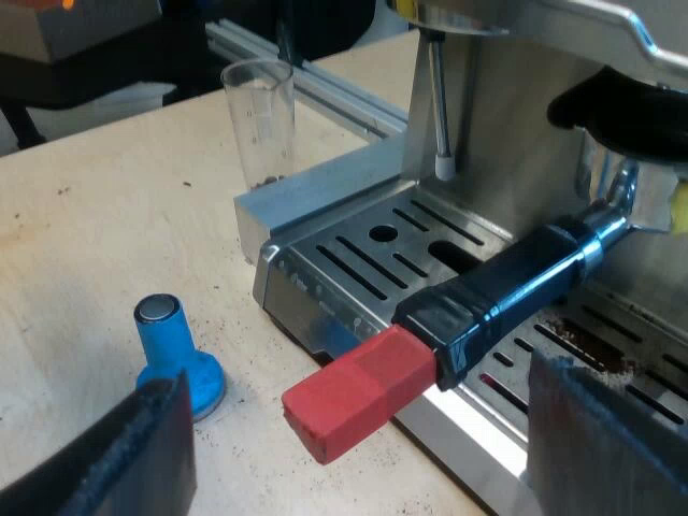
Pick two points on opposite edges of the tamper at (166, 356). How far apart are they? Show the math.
Physical span: about 7.6 cm
Edge pixels: (135, 307), (205, 416)
Span in pixels = sqrt((205 - 135)^2 + (416 - 307)^2) = 130 px
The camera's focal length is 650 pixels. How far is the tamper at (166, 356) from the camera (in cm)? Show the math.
Distance from the camera = focal length * physical span / span in pixels = 650 * 7.6 / 130 = 38.0 cm
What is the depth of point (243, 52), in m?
0.76
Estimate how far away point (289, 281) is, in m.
0.40
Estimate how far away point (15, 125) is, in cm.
107.5
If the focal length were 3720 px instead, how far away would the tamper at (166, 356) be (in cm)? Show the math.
Distance from the camera = focal length * physical span / span in pixels = 3720 * 7.6 / 130 = 217.5 cm
